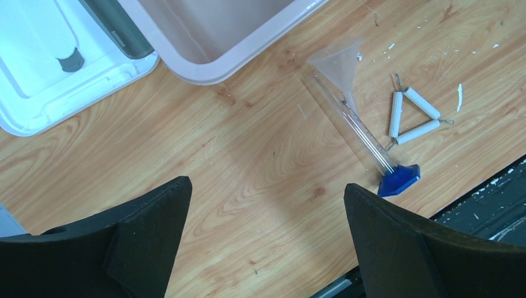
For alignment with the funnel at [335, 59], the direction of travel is right.
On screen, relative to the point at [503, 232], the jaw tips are higher.
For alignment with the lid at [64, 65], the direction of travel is left.
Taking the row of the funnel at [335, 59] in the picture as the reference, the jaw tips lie below it.
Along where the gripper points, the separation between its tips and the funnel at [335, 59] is 0.200 meters.
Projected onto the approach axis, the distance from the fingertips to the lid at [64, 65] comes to 0.199 meters.
